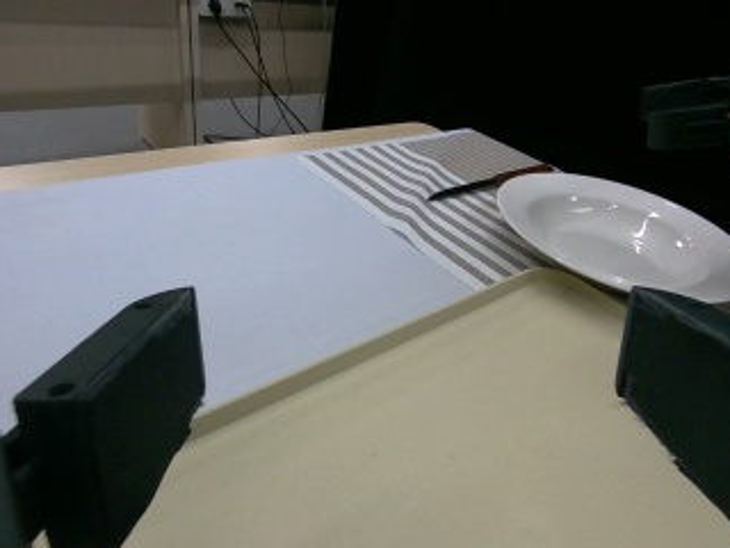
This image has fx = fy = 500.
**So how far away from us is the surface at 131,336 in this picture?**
0.07m

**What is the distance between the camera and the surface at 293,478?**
0.23m

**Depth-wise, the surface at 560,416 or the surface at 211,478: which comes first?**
the surface at 211,478

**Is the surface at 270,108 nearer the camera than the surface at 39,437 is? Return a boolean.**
false

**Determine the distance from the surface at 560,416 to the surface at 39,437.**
0.28m

